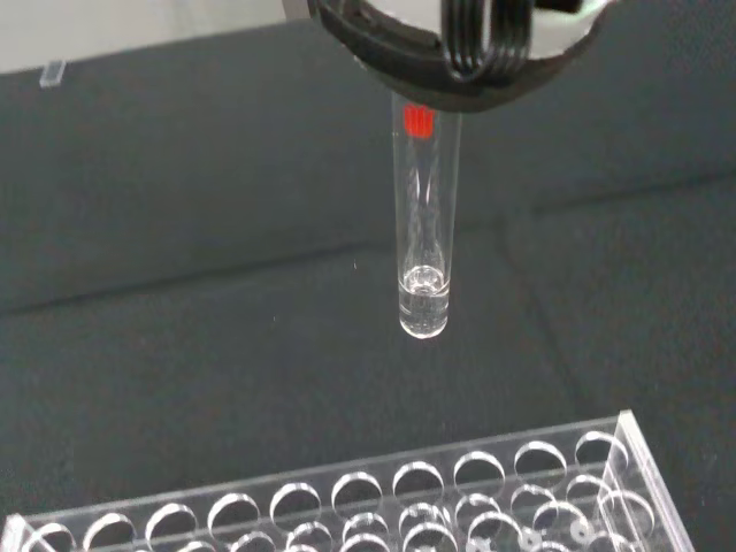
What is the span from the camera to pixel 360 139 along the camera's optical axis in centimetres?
56.0

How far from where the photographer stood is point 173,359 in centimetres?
42.2

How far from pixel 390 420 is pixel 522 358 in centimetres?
8.4

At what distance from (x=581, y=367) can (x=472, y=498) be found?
10.6cm

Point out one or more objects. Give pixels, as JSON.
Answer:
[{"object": "clear glass test tube", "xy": [426, 231]}]

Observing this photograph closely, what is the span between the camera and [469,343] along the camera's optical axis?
0.409 m

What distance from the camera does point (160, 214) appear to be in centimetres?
51.8

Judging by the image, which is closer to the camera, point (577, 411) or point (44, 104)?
point (577, 411)

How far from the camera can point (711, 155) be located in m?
0.503

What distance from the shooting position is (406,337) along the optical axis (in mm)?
416

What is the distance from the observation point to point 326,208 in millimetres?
505

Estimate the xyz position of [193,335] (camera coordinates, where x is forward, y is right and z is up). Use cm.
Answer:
(43.3, -10.9, -3.6)

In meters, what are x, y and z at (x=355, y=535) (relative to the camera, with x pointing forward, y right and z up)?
(0.326, -0.007, -0.119)

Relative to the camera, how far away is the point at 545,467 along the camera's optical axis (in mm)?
333

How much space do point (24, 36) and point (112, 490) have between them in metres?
1.039

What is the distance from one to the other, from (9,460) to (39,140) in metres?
0.319

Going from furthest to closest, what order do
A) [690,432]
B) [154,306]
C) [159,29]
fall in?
[159,29] > [154,306] > [690,432]

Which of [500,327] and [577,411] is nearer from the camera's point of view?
[577,411]
